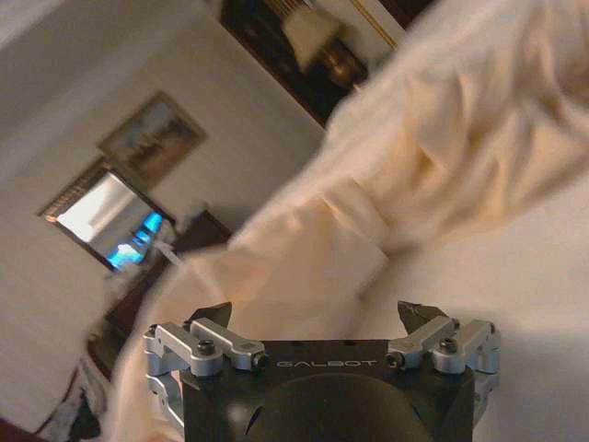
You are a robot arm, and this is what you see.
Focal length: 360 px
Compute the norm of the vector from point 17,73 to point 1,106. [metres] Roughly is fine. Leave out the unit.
0.33
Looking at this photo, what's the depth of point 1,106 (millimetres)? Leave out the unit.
2774
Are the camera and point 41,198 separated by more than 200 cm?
Yes
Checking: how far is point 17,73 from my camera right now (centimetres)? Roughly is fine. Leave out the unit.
263
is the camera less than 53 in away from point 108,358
No
